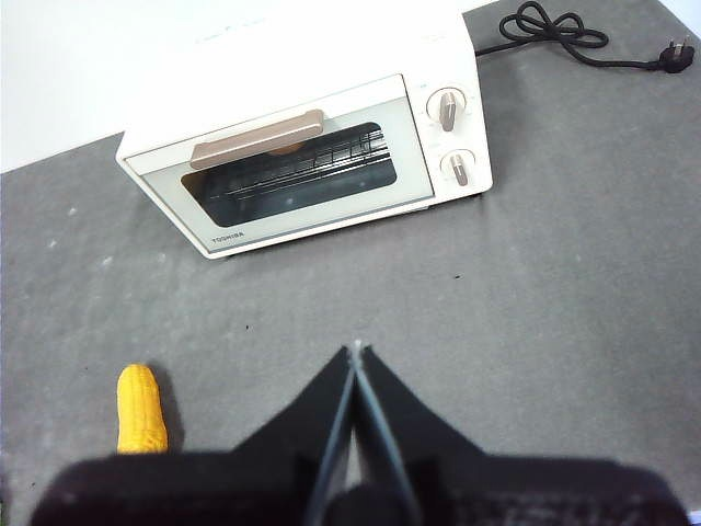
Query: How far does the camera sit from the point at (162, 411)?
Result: About 53.8 centimetres
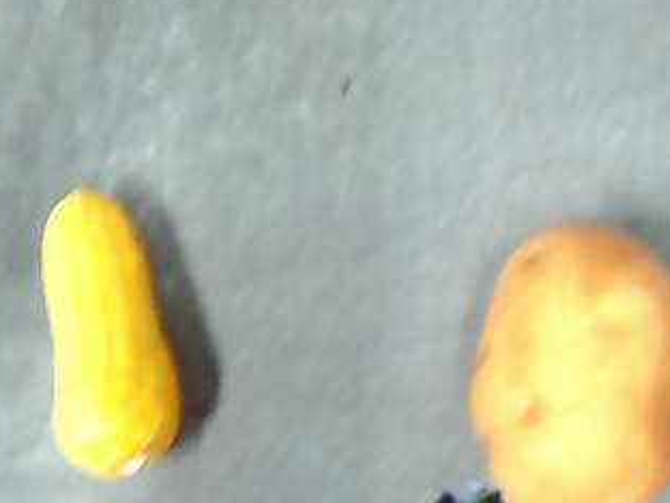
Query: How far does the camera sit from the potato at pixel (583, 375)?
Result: About 25.5 centimetres
